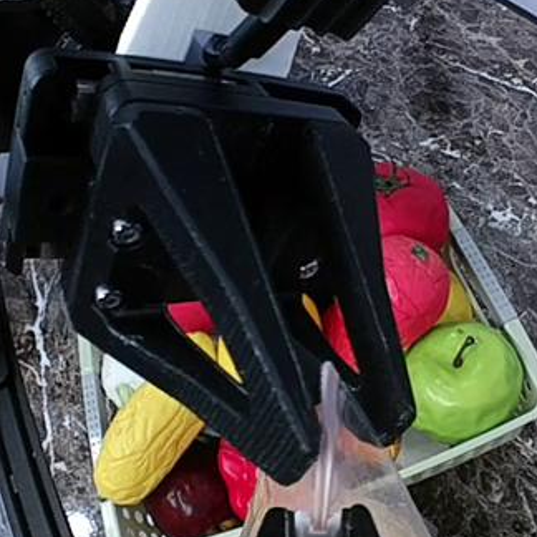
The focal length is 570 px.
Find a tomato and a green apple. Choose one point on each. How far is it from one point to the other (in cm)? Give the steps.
Tomato: at (410, 199), depth ≈ 36.4 cm
Green apple: at (466, 370), depth ≈ 31.7 cm
Offset across the image ≈ 10.5 cm
Depth offset = 36.4 - 31.7 = 4.7 cm
Straight-line distance = sqrt(offset across the image^2 + depth offset^2) = sqrt(10.5^2 + 4.7^2) = 11.5 cm
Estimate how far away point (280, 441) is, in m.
0.103
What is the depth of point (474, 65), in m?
0.610
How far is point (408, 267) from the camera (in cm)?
31.6
